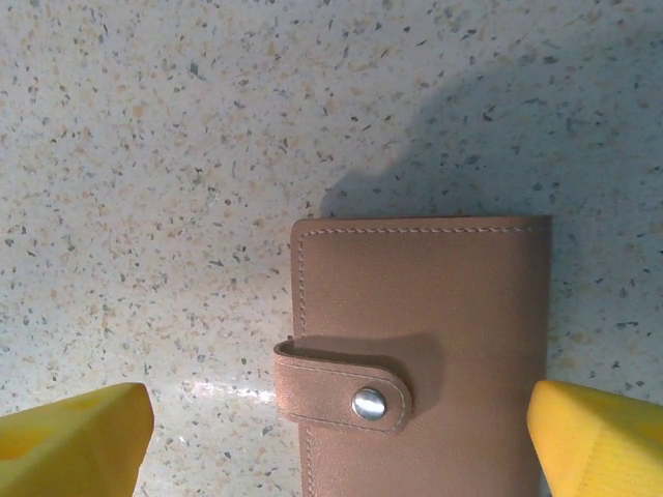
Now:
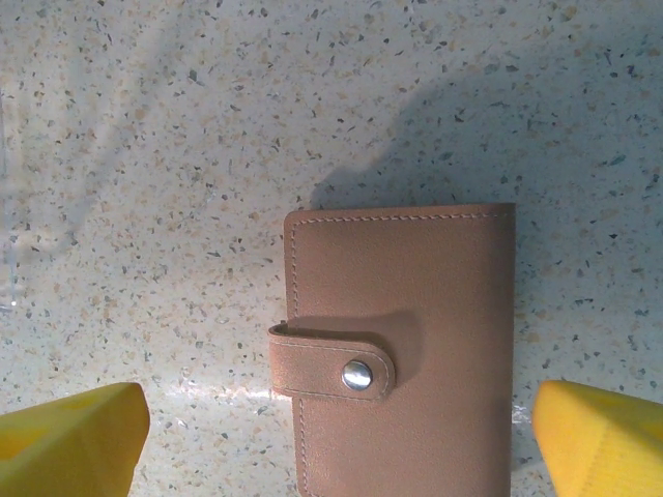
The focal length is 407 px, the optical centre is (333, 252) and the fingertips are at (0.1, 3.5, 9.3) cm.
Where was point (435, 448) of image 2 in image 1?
[455, 485]
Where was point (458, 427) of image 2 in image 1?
[481, 463]
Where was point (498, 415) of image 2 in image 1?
[526, 453]
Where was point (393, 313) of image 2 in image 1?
[410, 336]
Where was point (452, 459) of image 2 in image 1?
out of view
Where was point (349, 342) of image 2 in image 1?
[361, 367]
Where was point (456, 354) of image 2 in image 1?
[481, 384]
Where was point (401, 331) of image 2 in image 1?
[420, 357]
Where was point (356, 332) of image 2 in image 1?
[370, 356]
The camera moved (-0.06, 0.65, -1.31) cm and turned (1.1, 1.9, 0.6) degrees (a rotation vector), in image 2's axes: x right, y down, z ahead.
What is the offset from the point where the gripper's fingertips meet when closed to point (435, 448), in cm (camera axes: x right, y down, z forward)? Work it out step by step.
In image 1: (455, 485)
Lens distortion: small
Corrected for the turn = (455, 485) rotated by (-1.1, -1.9, -0.6) degrees = (444, 492)
Parallax in y = 492 - 448 = 44 px
Pixels from centre = 492 - 252 = 240 px
Depth = (focal length * move down - pixels from centre * move ahead) / parallax = (407 * 0.65 - 240 * (-1.31)) / 44 = (264.55 - (-314.4)) / 44 = 578.95 / 44 = 13.2 cm
Right of the camera = (x - centre x) * depth / focal length = (435 - 333) * 13.2 / 407 = 3.3 cm
Down from the camera = (y - centre y) * depth / focal length = (448 - 252) * 13.2 / 407 = 6.4 cm
From the fingertips = (right, down, depth) - fingertips = (3.3, 6.4, 13.2) - (0.1, 3.5, 9.3) = (3.2, 2.9, 3.9) cm
Between the fingers? no
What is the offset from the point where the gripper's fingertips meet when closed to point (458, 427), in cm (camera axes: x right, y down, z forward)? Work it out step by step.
In image 1: (481, 463)
Lens distortion: small
Corrected for the turn = (481, 463) rotated by (-1.1, -1.9, -0.6) degrees = (470, 469)
Parallax in y = 469 - 427 = 42 px
Pixels from centre = 469 - 252 = 217 px
Depth = (focal length * move down - pixels from centre * move ahead) / parallax = (407 * 0.65 - 217 * (-1.31)) / 42 = (264.55 - (-284.27)) / 42 = 548.82 / 42 = 13.1 cm
Right of the camera = (x - centre x) * depth / focal length = (458 - 333) * 13.1 / 407 = 4.0 cm
Down from the camera = (y - centre y) * depth / focal length = (427 - 252) * 13.1 / 407 = 5.6 cm
From the fingertips = (right, down, depth) - fingertips = (4.0, 5.6, 13.1) - (0.1, 3.5, 9.3) = (3.9, 2.1, 3.8) cm
Between the fingers? no
